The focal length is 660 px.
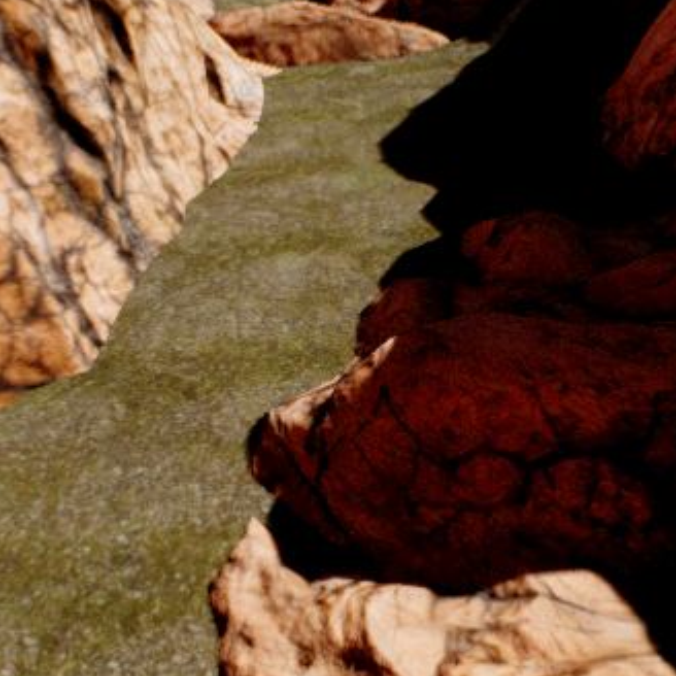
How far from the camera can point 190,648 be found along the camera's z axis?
5.96 meters

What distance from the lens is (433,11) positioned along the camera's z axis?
21988 millimetres

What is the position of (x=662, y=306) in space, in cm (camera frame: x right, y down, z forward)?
(384, -37, 747)

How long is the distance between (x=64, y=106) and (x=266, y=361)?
4.96 metres

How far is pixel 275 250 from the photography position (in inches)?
444

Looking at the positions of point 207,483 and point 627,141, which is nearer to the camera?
point 207,483

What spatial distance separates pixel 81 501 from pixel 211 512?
4.92 ft

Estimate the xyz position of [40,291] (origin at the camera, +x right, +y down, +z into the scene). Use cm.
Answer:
(-386, -60, 907)

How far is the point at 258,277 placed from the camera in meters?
10.6

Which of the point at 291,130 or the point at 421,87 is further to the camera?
the point at 421,87

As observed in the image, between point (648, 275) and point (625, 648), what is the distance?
179 inches

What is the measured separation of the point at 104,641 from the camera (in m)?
6.11

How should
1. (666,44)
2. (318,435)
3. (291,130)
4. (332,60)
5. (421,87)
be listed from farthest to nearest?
(332,60) > (421,87) > (291,130) > (666,44) > (318,435)

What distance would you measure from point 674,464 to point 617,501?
25.3 inches

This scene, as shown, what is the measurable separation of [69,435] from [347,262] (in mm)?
4861

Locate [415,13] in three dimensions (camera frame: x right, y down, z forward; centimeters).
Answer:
(269, -1083, 2217)

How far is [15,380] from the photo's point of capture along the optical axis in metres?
8.96

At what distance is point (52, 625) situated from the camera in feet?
20.7

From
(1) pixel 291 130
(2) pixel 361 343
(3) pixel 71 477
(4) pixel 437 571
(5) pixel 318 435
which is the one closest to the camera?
(4) pixel 437 571

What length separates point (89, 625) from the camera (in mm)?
6259

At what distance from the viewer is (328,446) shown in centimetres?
709

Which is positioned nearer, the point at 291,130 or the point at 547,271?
the point at 547,271

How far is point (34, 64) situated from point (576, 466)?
9130 mm
